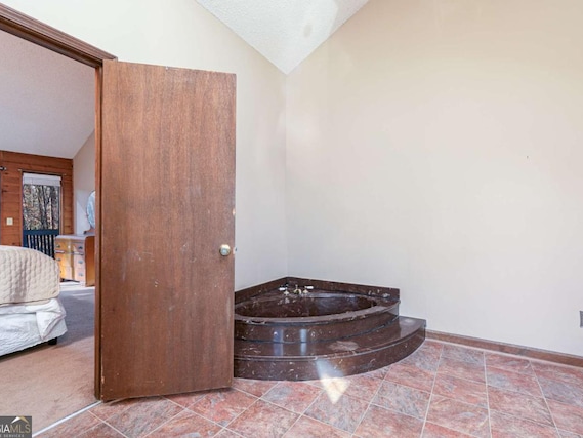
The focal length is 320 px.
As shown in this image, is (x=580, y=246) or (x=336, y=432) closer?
(x=336, y=432)

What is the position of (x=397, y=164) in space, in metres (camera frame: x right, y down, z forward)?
(0.99, -0.51, 3.01)

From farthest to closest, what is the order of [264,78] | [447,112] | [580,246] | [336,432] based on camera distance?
1. [264,78]
2. [447,112]
3. [580,246]
4. [336,432]

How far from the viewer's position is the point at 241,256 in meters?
3.05

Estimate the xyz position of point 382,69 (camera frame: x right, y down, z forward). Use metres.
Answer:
(0.87, -1.43, 3.07)

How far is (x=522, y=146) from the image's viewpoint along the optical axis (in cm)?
250

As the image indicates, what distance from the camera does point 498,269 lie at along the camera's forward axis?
2.58 metres

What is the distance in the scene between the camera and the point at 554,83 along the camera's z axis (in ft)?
7.83

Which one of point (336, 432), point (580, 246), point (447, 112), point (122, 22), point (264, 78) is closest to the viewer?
point (336, 432)

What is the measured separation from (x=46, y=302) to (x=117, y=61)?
79.8 inches

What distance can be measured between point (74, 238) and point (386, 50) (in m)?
5.14

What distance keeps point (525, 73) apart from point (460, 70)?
466 millimetres

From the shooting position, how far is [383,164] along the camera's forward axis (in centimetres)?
307

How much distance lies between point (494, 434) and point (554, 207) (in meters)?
1.71

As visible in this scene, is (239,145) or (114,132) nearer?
(114,132)

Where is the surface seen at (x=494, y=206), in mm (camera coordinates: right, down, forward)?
(1649, -100, 2594)

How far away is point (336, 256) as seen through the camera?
11.0 ft

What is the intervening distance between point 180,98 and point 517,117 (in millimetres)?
2507

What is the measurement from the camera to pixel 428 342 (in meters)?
2.79

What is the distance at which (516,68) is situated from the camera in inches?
98.6

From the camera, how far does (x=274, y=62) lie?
135 inches

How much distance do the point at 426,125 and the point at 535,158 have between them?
86cm

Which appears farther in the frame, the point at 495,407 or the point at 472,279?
the point at 472,279
